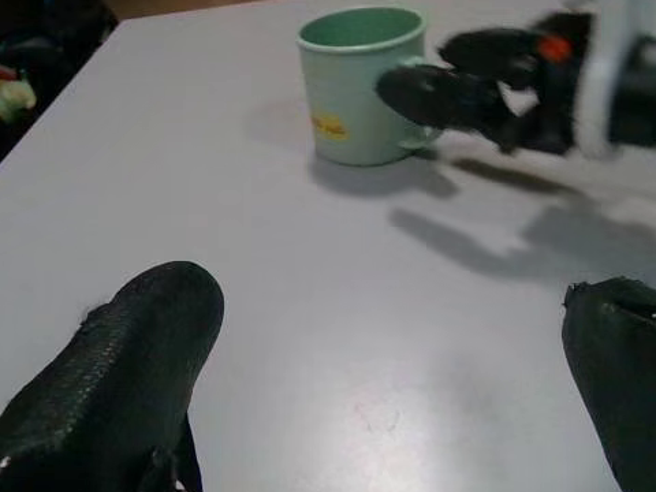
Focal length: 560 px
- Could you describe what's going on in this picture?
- A pale green mug stands on a white tabletop, with a dark robotic gripper reaching in from the right close to its handle. Two black fingertips poke into the view from the lower left and right edges. Shadows fall across the table, and there is some dark clutter in the upper left corner.
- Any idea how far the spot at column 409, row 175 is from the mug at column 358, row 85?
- 2.6 inches
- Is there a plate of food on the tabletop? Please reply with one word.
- No
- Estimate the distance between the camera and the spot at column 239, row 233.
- 13.1 inches
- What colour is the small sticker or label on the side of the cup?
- The label is yellow with some reddish markings.
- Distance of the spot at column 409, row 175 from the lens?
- 13.9 inches
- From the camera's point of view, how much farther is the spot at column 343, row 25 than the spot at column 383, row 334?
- 4.5 inches
